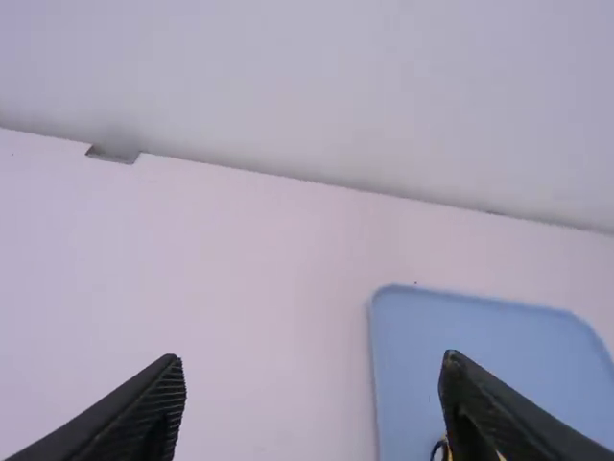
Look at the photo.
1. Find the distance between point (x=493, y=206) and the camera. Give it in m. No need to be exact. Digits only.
0.60
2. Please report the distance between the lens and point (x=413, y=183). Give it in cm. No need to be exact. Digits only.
58
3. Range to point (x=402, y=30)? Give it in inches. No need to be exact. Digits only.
17
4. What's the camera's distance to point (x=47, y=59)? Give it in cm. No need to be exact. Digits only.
47
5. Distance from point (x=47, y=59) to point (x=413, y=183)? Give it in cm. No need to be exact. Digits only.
52
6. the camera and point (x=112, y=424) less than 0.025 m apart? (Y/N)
N.
